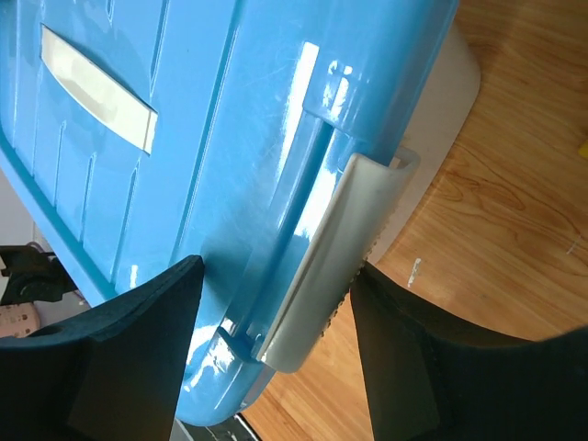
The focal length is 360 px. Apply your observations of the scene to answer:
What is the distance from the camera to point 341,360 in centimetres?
33.4

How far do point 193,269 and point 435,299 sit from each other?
8.07 inches

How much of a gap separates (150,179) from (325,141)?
0.096 m

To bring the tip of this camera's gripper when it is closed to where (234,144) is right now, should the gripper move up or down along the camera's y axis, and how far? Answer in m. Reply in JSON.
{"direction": "up", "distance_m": 0.045}

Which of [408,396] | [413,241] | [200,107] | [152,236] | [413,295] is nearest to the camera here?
[408,396]

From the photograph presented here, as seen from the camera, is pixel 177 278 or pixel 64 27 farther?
pixel 64 27

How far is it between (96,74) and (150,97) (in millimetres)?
46

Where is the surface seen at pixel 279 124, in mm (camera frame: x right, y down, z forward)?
(-4, -29, 111)

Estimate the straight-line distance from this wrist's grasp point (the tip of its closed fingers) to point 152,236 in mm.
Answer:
63

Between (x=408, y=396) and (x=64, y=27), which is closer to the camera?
(x=408, y=396)

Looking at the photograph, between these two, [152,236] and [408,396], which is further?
[152,236]

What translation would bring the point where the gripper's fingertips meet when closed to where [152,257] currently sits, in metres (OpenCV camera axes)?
(-0.060, -0.001, 0.022)

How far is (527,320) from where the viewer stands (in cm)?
23.4

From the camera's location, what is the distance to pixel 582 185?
0.678ft

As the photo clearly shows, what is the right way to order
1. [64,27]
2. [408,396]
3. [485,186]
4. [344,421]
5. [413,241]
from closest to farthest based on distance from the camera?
1. [408,396]
2. [64,27]
3. [485,186]
4. [413,241]
5. [344,421]

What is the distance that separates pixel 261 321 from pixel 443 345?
0.080 m

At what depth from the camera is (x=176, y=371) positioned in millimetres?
116

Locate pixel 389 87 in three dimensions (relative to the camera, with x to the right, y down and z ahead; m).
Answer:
(0.025, -0.033, 0.090)

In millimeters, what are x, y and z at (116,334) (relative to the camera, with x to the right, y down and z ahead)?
(-37, 25, 75)

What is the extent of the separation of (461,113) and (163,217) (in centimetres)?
19.4

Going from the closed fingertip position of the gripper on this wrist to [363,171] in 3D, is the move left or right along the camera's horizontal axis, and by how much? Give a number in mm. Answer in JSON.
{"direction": "right", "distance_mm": 26}

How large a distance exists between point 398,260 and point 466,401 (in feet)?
0.771

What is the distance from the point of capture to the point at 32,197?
9.74 inches

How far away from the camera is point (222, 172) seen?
0.131 m

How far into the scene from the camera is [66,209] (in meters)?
0.227

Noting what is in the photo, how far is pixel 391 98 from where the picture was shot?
9.2 centimetres

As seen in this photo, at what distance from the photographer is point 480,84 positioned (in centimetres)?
23.1
